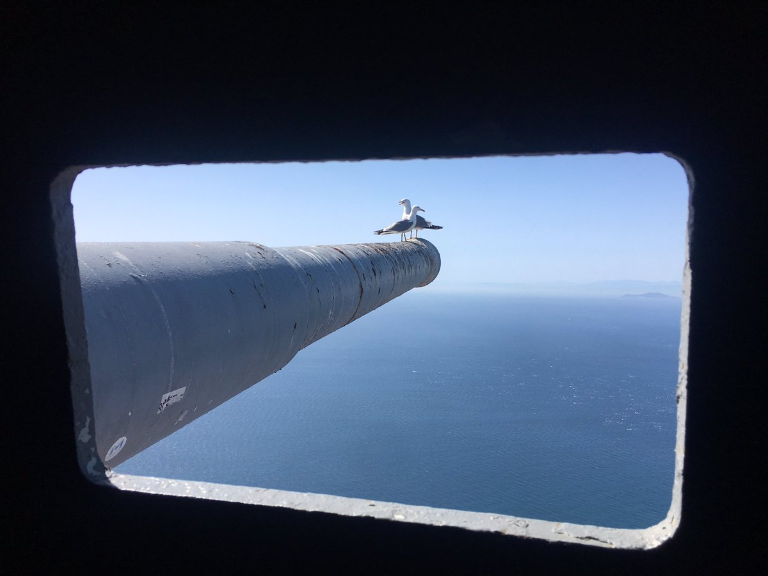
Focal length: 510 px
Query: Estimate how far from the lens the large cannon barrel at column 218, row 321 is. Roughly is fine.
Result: Maybe 284 cm.
